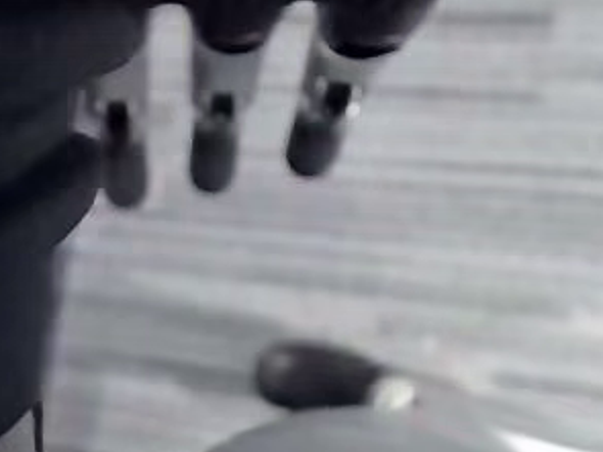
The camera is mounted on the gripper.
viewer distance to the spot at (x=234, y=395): 55.5 cm
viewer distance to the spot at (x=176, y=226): 57.8 cm
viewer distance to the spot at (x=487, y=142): 56.5 cm
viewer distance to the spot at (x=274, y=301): 56.2 cm
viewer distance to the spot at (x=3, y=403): 6.5 cm
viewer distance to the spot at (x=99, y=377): 56.6 cm
